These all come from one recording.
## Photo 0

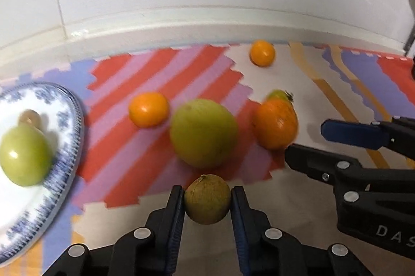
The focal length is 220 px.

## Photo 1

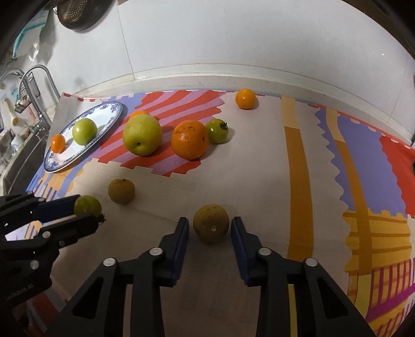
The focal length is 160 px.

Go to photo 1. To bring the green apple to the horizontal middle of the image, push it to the right.
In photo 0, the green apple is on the left.
